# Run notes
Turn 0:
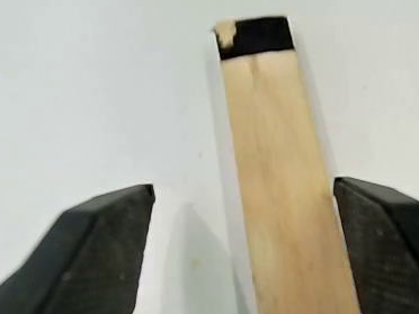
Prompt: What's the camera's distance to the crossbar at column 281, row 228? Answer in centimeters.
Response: 10.1 centimeters

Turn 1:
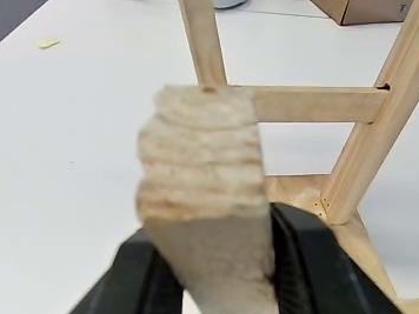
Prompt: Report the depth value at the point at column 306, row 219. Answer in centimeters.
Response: 7.9 centimeters

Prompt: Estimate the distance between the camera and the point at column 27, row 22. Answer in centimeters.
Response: 67.0 centimeters

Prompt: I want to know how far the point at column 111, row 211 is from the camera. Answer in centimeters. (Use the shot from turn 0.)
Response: 7.7 centimeters

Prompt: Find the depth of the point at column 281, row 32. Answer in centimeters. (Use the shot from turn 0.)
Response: 12.9 centimeters

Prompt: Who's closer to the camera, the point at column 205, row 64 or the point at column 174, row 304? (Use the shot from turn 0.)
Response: The point at column 174, row 304

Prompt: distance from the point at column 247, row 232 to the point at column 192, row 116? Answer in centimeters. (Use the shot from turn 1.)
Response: 2.8 centimeters

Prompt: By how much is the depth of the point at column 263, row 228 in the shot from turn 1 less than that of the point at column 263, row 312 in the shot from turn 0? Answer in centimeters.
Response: 2.5 centimeters

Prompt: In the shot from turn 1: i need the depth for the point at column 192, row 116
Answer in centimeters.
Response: 7.8 centimeters

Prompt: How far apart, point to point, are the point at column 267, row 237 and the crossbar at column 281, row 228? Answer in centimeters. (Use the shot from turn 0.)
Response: 0.5 centimeters

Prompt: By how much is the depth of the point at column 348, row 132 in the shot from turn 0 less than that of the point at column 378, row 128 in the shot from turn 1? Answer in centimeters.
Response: 12.1 centimeters

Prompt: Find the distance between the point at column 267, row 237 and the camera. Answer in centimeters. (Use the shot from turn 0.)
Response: 10.1 centimeters

